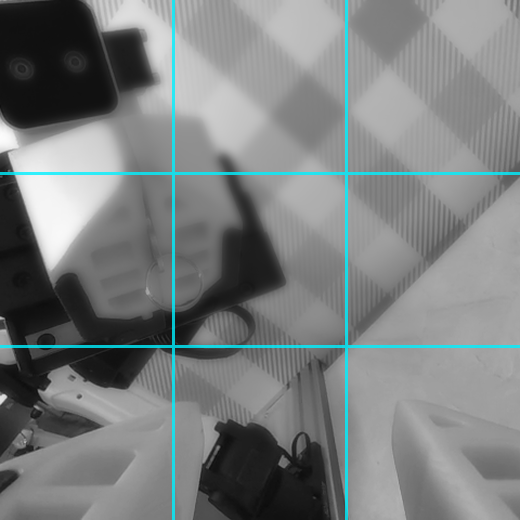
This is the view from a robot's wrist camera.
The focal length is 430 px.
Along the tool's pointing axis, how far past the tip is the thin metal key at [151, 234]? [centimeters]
2.7 centimeters
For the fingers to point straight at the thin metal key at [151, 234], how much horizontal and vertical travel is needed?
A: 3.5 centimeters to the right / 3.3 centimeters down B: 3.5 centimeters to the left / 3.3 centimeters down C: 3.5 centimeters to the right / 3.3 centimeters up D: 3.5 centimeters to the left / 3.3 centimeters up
D: 3.5 centimeters to the left / 3.3 centimeters up
